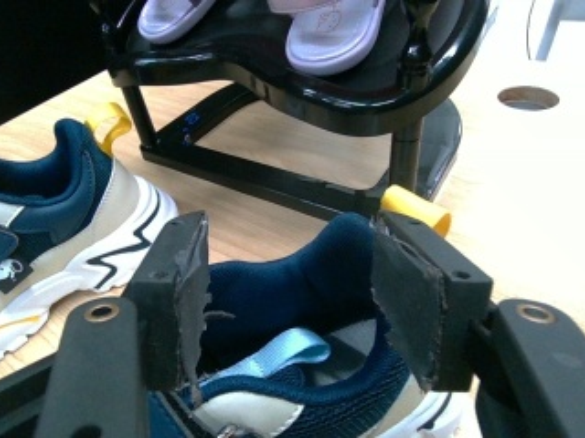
Camera-to-point at [2, 230] range? Answer in millimeters. No need to be exact. -> 203 mm.
Camera-to-navy heel collar at pixel [286, 274] range? Answer in millimeters. No need to be exact. -> 165 mm.
Camera-to-point at [108, 292] range? Answer in millimeters. No need to be exact. -> 261 mm.
Camera-to-point at [145, 152] range? Answer in millimeters. No need to be exact. -> 376 mm.
Camera-to-point at [448, 170] range? Answer in millimeters. No need to be exact. -> 319 mm.
Camera-to-point at [520, 219] range? Answer in millimeters. No need to be exact. -> 279 mm.
Please determine whether the point at [496, 216] is closer to the camera than the point at [452, 365]. (yes/no) -> No.
